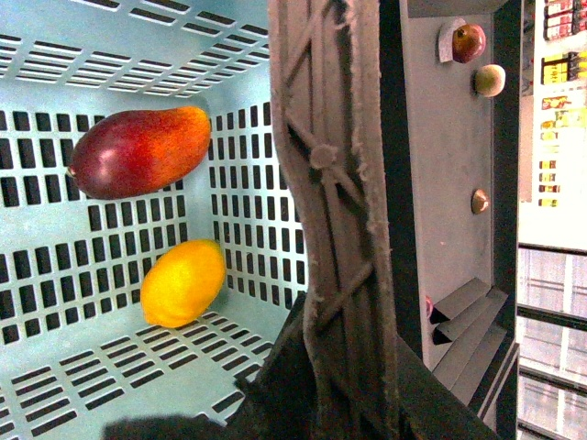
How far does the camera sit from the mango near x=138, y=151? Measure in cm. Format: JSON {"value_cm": 27.0}
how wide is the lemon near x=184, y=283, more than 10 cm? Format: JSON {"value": false}
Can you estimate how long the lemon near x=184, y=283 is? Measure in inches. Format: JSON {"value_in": 3.7}
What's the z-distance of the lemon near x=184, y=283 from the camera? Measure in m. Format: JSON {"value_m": 0.320}
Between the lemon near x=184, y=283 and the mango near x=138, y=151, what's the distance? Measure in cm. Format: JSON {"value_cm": 11.9}
